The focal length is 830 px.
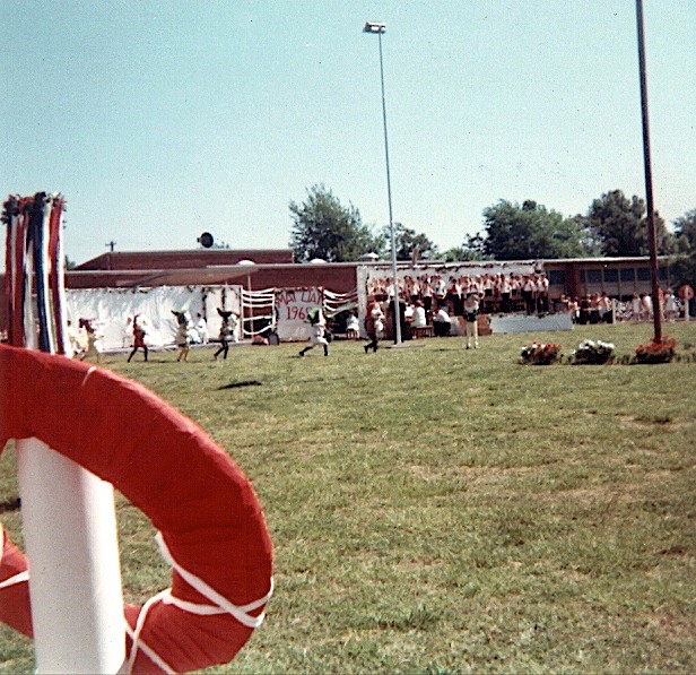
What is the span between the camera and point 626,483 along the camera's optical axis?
17.0ft

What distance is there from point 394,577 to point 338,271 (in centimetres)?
2998

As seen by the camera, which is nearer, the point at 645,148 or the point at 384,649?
the point at 384,649

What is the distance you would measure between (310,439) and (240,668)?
4378 mm

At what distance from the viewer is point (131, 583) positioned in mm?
3803

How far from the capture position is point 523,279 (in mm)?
31469

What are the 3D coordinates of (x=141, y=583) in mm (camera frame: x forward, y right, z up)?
(3783, -945, -1129)

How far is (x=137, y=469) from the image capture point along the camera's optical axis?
5.44 ft

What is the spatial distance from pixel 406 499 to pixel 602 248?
59042 millimetres

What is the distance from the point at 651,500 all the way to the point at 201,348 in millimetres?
21051

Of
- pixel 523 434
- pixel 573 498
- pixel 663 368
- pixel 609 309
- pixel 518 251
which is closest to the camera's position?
pixel 573 498

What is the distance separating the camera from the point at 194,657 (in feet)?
6.40

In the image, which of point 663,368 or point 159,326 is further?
point 159,326

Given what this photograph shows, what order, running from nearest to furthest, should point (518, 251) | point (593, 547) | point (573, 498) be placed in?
point (593, 547) < point (573, 498) < point (518, 251)

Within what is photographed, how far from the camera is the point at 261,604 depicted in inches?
72.8

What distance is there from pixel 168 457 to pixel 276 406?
313 inches

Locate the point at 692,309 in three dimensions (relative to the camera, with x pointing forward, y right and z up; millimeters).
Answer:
(30531, 12728, 1045)

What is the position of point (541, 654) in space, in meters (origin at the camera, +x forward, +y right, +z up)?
(2.91, 0.68, -1.12)

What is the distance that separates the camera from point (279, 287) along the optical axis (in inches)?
1272

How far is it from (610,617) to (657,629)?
0.18 meters

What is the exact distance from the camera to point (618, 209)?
5712cm

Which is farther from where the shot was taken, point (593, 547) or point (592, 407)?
point (592, 407)

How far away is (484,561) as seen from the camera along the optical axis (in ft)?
12.7
